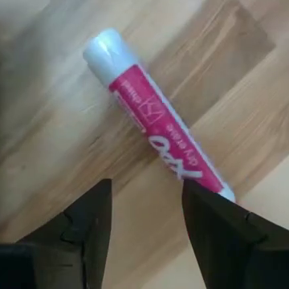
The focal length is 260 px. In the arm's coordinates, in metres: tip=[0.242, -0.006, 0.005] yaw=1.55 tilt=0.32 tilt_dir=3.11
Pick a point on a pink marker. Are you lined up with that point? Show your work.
Pink marker: pixel (156, 120)
Going straight down, the gripper lands at: (145, 183)
Gap right in the picture: about 0.003 m
Gap up in the picture: about 0.030 m
Picture right, in the arm's axes = (cos(yaw), sin(yaw)) = (cos(1.55), sin(1.55)) = (0.021, 1.000)
Picture up, in the arm's axes = (-sin(yaw), cos(yaw)) = (-1.000, 0.021)
Move = gap right * picture right + gap up * picture up = 0.003 * (0.021, 1.000) + 0.030 * (-1.000, 0.021) = (-0.030, 0.004) m
New position = tip + move = (0.242, -0.006) + (-0.030, 0.004) = (0.212, -0.002) m
Distance to move = sqrt((-0.030)^2 + 0.004^2) = 0.030 m
Lined up (within 0.02 m)? 0.030 >= 0.02, so no
